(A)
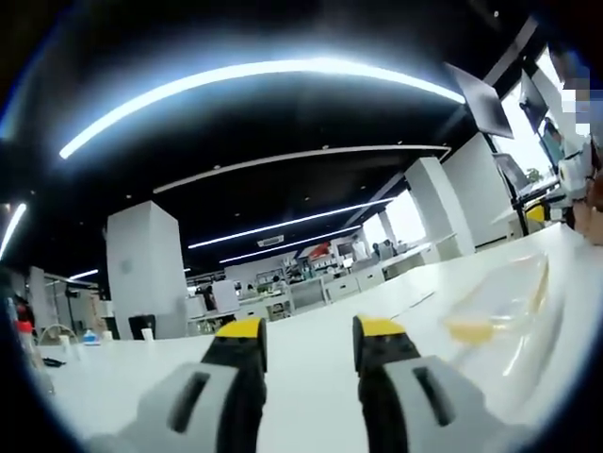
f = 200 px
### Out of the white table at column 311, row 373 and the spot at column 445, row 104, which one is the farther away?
the spot at column 445, row 104

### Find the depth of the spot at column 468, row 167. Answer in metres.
~3.56 metres

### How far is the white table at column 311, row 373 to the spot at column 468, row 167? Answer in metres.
~5.46 metres

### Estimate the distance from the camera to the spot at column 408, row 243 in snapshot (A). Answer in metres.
~5.45 metres

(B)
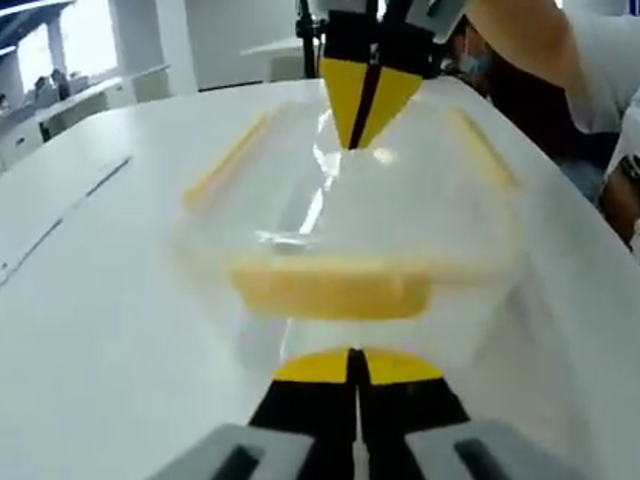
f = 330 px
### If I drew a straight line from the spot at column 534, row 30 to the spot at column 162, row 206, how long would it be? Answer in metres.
~0.40 metres

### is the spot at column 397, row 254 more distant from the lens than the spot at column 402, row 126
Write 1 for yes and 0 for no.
0

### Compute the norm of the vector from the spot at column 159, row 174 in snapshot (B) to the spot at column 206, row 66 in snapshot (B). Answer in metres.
~5.10 metres

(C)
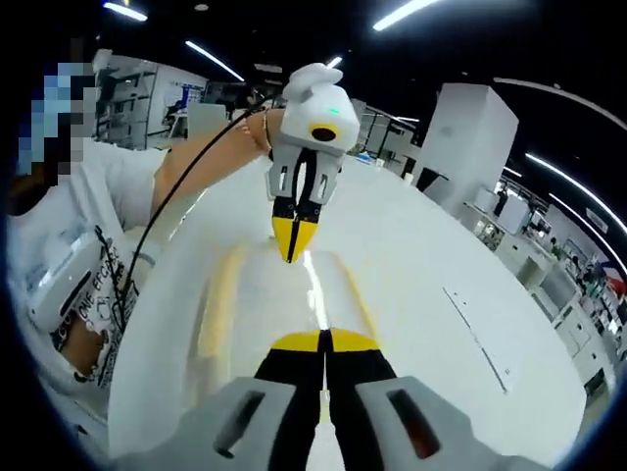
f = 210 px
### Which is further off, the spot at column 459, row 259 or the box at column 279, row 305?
the spot at column 459, row 259

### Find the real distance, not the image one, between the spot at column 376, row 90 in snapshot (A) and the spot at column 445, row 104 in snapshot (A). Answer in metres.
~1.62 metres

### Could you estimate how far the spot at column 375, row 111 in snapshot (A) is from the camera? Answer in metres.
~2.49 metres

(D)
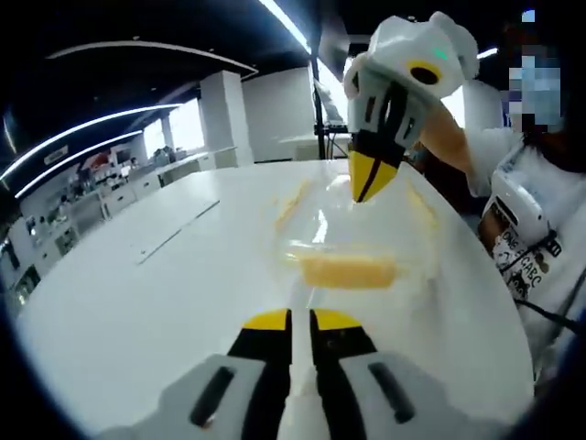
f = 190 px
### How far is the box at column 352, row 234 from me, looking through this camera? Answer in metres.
~0.29 metres

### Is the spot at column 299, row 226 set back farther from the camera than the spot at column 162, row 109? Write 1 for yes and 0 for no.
0

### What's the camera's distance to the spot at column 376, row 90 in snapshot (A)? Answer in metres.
~2.08 metres

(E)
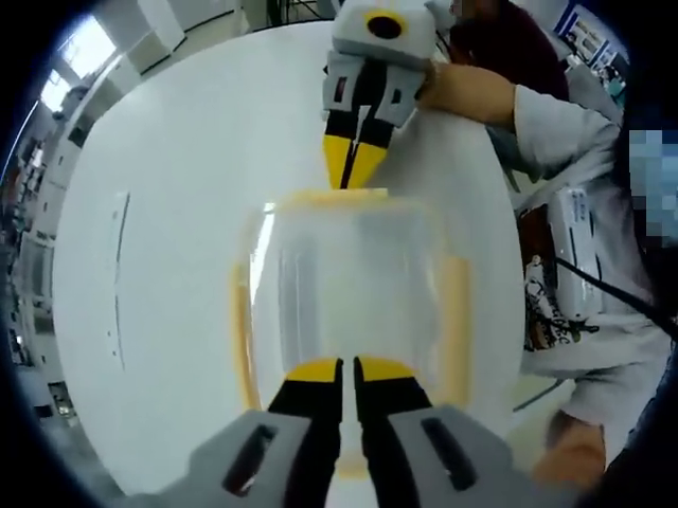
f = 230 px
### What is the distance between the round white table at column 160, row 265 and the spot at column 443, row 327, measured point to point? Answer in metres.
~0.34 metres

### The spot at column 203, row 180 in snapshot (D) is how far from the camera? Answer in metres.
~0.82 metres

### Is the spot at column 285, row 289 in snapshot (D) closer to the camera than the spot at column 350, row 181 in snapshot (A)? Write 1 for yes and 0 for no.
1

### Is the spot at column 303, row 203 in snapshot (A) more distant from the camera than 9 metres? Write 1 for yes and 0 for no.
0

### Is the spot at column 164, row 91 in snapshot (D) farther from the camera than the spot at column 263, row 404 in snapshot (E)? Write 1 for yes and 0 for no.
1

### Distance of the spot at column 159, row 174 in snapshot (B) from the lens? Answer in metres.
~0.37 metres

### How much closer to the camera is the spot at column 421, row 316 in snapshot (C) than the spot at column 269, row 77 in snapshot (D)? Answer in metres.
3.76 metres

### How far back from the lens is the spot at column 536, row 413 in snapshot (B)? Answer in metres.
~0.11 metres

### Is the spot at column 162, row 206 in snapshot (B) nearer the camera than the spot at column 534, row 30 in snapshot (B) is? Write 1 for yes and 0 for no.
0

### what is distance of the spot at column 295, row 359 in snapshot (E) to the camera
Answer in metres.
~0.19 metres

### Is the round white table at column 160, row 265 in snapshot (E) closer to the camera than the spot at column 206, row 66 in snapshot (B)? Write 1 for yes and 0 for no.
1

